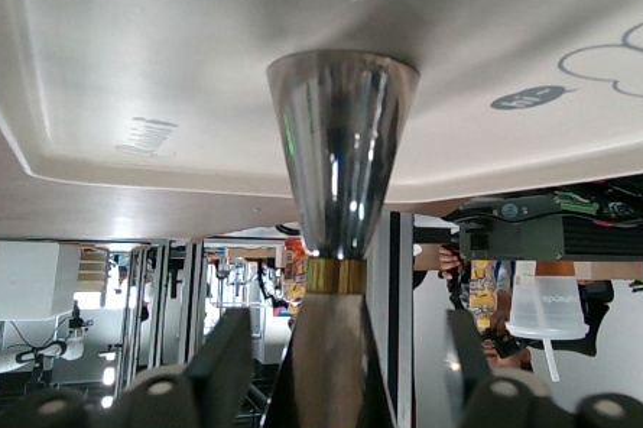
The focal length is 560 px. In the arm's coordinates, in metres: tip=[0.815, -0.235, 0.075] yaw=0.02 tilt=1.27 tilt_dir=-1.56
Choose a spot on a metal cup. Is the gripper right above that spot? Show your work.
Metal cup: at (341, 126)
Going straight down, the gripper lands at: (348, 103)
Offset right in the picture ≈ 0.002 m
Offset up in the picture ≈ 0.040 m, after correcting for the viewing angle (in raw pixels, the point is below the landing spot)
Picture right, in the arm's axes = (cos(yaw), sin(yaw)) = (cos(0.02), sin(0.02)) = (1.000, 0.020)
Picture up, in the arm's axes = (-sin(yaw), cos(yaw)) = (-0.020, 1.000)
Move = offset right × picture right + offset up × picture up = 0.002 × (1.000, 0.020) + 0.040 × (-0.020, 1.000) = (0.001, 0.040) m
New position = tip + move = (0.815, -0.235) + (0.001, 0.040) = (0.816, -0.195) m
Length of the move = √(0.001² + 0.040²) = 0.040 m
Lined up (within 0.02 m)? 0.040 ≥ 0.02, so no
